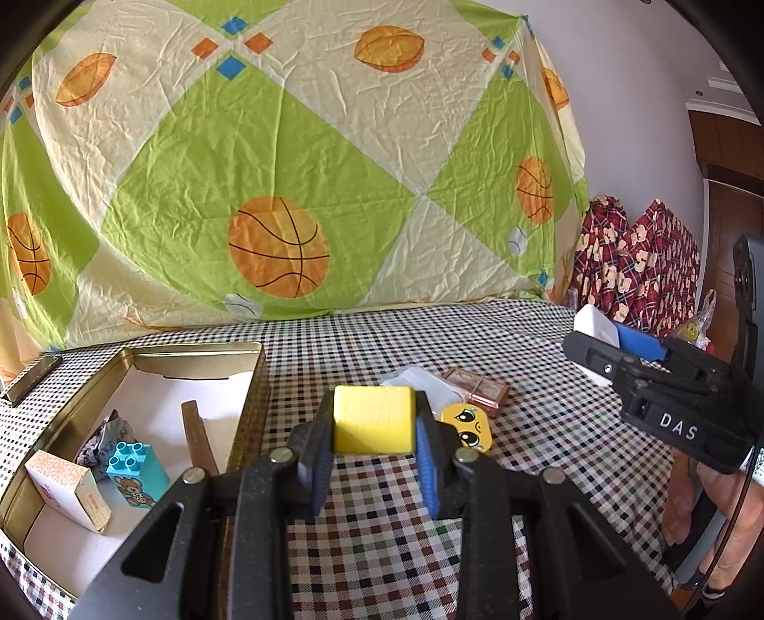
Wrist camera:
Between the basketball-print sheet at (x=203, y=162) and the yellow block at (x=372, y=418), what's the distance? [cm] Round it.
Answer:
42 cm
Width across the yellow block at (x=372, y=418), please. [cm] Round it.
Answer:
3 cm
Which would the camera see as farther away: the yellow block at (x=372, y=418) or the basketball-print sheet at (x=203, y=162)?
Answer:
the basketball-print sheet
